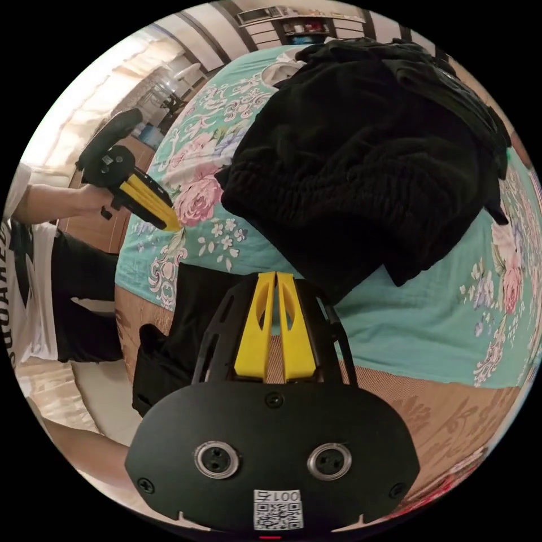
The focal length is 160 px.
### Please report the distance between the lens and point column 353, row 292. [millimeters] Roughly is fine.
167

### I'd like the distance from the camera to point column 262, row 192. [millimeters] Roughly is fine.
126

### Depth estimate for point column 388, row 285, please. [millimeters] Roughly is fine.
155

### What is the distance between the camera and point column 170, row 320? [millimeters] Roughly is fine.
243

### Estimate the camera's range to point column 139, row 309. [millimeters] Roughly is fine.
268

